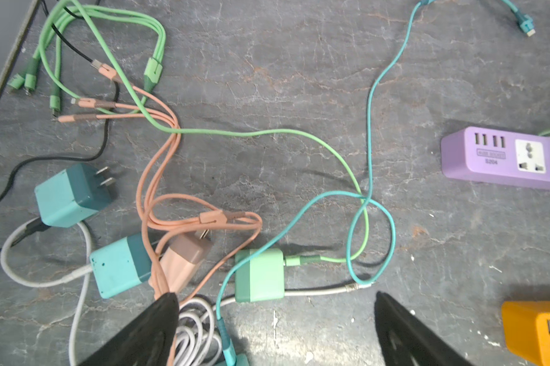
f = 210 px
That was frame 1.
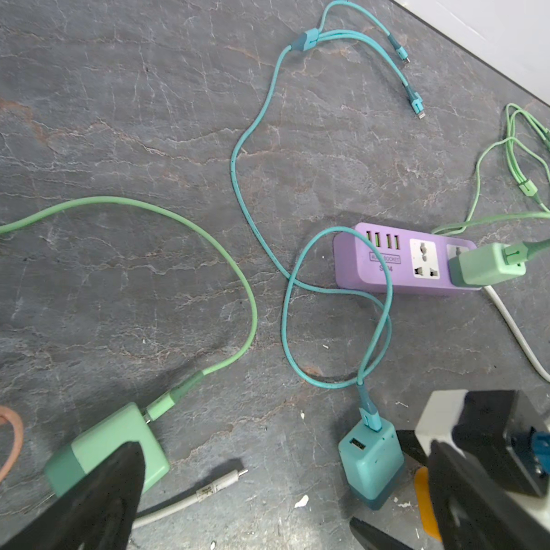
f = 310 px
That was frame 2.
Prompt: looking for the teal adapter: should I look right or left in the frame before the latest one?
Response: Left

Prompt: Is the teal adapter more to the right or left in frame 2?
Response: Right

